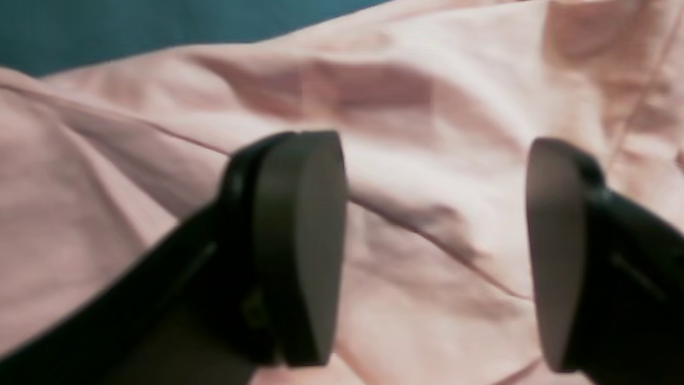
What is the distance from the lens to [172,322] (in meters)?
0.075

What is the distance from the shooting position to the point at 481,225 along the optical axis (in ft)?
0.586

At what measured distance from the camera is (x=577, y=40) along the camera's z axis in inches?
7.42

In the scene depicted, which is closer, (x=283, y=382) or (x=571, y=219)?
(x=571, y=219)

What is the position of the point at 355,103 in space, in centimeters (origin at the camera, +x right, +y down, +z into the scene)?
(0.6, -3.1, 19.3)

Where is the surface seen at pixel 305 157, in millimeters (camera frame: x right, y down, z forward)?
(-5, -6, 92)

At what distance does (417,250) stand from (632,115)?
0.089 meters

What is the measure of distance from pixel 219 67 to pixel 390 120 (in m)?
0.059

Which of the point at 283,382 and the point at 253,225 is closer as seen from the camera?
the point at 253,225

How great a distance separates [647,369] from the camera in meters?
0.070

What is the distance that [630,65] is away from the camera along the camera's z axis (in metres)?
0.179

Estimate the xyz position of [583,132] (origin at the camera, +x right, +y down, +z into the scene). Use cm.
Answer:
(8.8, -2.2, 18.7)

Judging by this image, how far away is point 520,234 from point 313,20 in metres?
0.121

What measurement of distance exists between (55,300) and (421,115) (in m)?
0.125

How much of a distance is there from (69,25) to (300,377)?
6.49 inches

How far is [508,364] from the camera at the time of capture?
0.570 ft

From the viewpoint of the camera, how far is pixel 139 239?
17.4cm

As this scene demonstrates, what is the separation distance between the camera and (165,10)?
23.4cm

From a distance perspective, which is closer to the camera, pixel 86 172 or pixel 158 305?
pixel 158 305

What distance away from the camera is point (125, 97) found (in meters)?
0.185

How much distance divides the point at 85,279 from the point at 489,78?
5.67 inches
